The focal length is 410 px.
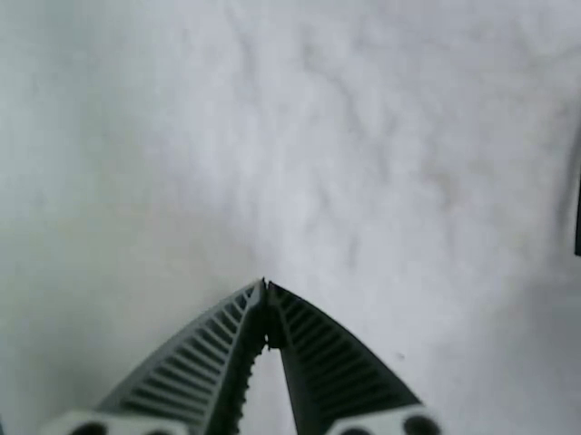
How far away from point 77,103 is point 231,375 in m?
0.097

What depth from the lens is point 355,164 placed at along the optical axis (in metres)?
0.121

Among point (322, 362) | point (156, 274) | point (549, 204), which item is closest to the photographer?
point (322, 362)

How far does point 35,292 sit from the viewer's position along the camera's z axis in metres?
0.144

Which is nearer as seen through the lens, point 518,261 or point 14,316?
point 518,261

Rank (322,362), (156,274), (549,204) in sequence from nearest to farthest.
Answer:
(322,362), (549,204), (156,274)

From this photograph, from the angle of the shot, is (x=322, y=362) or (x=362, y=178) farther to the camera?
(x=362, y=178)

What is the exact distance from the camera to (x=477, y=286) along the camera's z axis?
12.1cm

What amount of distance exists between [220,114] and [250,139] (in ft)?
0.038

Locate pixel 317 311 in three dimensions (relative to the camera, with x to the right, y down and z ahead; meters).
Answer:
(0.010, 0.026, 0.110)

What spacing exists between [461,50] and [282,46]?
0.049m

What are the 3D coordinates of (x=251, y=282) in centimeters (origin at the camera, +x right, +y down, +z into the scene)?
(-0.9, 2.2, 13.1)

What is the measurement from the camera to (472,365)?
125 millimetres

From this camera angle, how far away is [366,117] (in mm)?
118

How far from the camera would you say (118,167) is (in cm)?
13.2

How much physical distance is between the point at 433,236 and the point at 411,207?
0.011 meters

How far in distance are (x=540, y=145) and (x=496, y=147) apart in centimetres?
1.1

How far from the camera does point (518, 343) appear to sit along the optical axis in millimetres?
122

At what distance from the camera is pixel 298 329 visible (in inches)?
4.10

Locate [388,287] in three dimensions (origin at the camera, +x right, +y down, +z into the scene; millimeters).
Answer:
(33, 23, 125)

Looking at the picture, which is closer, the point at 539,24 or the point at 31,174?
the point at 539,24

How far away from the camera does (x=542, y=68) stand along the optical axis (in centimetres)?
11.0

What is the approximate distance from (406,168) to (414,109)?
0.016 meters
